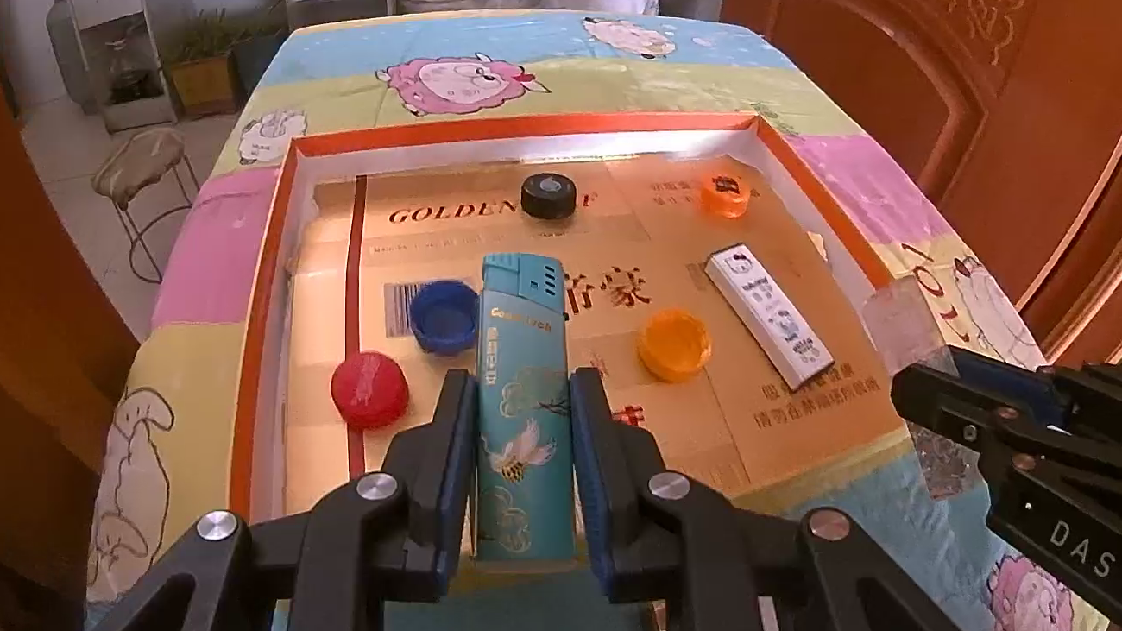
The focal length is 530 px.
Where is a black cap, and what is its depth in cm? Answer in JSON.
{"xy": [550, 195], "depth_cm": 27.7}
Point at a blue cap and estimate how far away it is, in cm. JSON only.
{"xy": [444, 318], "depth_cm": 21.3}
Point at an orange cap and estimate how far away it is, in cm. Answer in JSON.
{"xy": [725, 195], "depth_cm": 28.4}
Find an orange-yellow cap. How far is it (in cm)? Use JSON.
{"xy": [673, 342], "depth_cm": 21.5}
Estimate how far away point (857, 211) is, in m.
0.315
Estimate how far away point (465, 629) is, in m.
0.141
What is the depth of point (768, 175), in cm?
31.8
